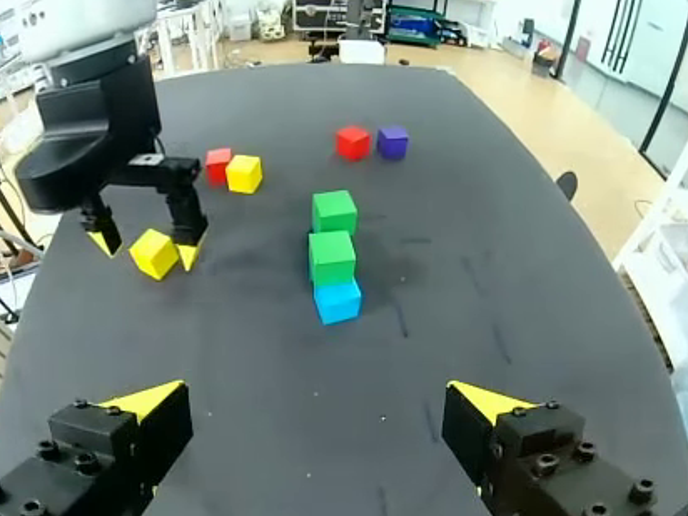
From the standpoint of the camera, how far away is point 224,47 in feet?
10.13

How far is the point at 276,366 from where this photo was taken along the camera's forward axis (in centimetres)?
25.4

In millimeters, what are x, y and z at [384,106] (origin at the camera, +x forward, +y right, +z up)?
(551, 70, 254)

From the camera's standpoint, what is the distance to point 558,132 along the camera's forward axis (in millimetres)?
2309

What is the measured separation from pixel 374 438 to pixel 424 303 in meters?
0.13

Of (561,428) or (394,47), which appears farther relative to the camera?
(394,47)

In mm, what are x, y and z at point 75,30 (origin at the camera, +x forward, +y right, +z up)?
(117, -141, 123)

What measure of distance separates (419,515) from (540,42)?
4.99 m

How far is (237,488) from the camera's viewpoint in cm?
19.1

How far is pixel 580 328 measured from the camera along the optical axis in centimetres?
29.2

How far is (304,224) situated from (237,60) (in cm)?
313.7

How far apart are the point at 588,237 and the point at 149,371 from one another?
1.660 ft

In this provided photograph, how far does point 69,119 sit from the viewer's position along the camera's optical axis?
0.516 ft

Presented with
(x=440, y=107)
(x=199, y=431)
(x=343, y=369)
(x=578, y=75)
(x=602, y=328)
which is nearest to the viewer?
(x=199, y=431)

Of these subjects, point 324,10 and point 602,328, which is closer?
point 602,328

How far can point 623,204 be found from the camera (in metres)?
1.79

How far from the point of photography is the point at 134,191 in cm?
37.7

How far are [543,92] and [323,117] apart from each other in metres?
3.54

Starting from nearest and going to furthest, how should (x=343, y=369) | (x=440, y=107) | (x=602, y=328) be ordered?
(x=343, y=369) → (x=602, y=328) → (x=440, y=107)

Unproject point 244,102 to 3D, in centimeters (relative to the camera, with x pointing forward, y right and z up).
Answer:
(53.6, -16.4, 26.2)

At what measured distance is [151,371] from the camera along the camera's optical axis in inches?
9.37

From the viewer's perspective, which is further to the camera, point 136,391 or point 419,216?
point 419,216

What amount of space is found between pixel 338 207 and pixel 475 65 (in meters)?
3.73
